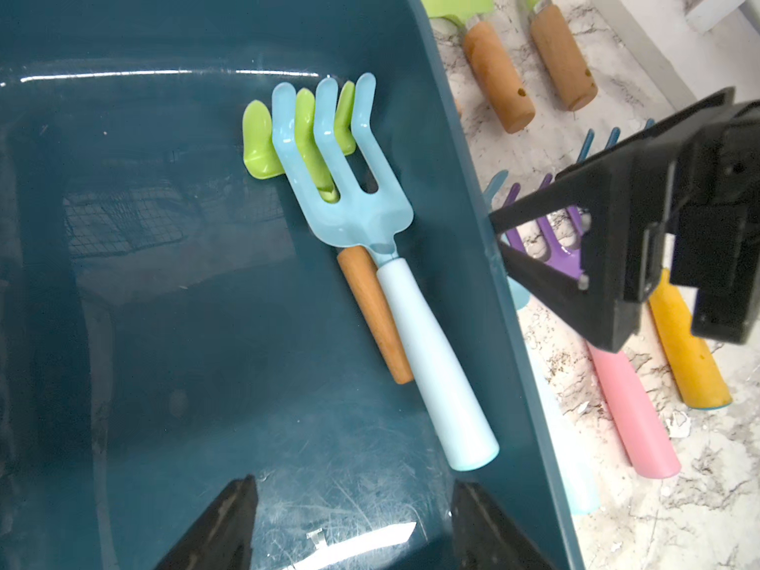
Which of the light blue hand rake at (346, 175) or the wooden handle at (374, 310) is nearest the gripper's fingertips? The wooden handle
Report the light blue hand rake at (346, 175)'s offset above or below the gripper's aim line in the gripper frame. 2.5 inches up
